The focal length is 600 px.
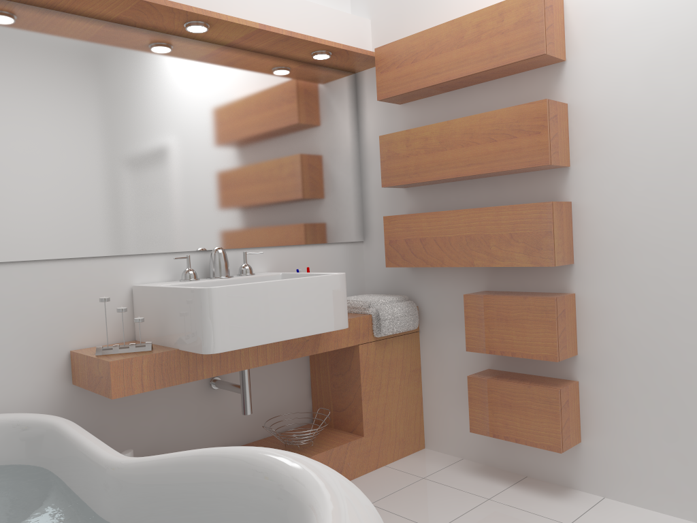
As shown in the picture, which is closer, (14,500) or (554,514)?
(14,500)

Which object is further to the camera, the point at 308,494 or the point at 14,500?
the point at 14,500

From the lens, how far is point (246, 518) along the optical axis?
3.85ft

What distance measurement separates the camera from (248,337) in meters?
2.06

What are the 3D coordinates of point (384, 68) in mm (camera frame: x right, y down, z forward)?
(170, -899, 2812)

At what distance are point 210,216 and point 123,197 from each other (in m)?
0.38

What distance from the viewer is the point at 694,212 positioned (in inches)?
80.9

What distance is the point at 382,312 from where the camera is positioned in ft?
9.02

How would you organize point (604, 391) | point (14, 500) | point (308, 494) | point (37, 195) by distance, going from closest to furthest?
point (308, 494)
point (14, 500)
point (37, 195)
point (604, 391)

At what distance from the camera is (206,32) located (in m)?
2.45

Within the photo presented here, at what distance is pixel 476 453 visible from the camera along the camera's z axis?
2.77m

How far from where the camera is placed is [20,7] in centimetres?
208

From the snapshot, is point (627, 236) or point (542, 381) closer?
point (627, 236)

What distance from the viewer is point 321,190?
3009mm

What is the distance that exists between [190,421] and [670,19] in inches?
92.6

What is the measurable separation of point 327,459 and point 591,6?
2.07m

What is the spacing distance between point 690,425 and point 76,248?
7.45 feet

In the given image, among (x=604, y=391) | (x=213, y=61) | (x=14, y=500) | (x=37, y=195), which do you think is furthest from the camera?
(x=213, y=61)

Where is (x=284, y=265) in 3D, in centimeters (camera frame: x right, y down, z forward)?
(-30, 2, 285)

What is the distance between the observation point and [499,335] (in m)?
2.46

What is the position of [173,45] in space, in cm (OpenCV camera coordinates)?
(-72, -88, 247)

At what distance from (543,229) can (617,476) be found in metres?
0.99

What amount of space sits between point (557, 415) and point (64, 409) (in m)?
1.82
